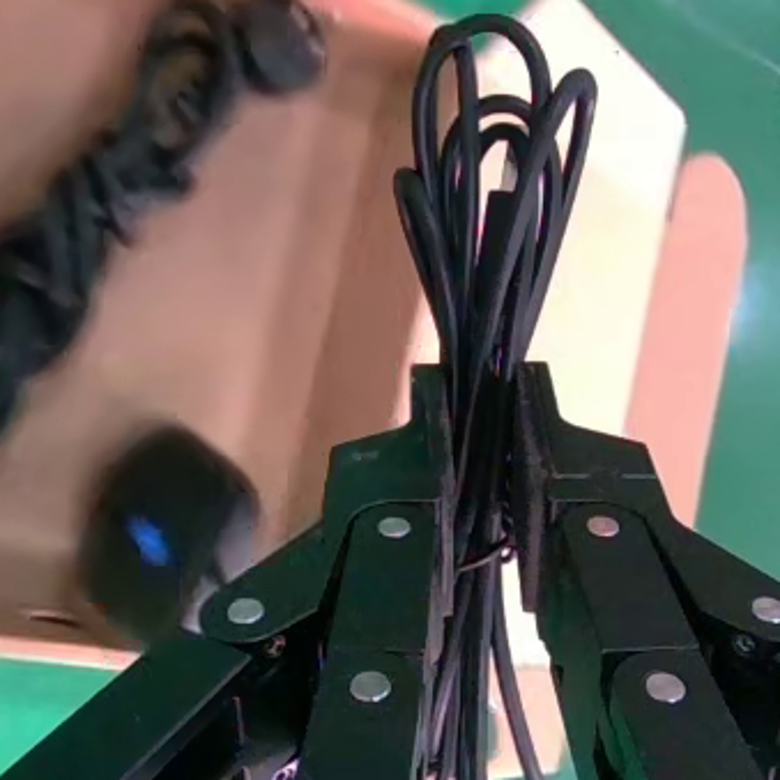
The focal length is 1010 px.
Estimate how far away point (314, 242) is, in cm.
38.9
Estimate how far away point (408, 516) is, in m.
0.115
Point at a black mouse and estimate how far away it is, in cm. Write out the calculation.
Location: (176, 509)
Edges: (99, 608), (227, 460)
Apparent span = √((227 − 99)² + (608 − 460)²) = 196 px
Real span ≈ 6.4 cm
Distance from the camera = focal length × real span / apparent span = 1010 × 6.4 / 196 = 33.0 cm
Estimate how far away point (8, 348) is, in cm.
31.9
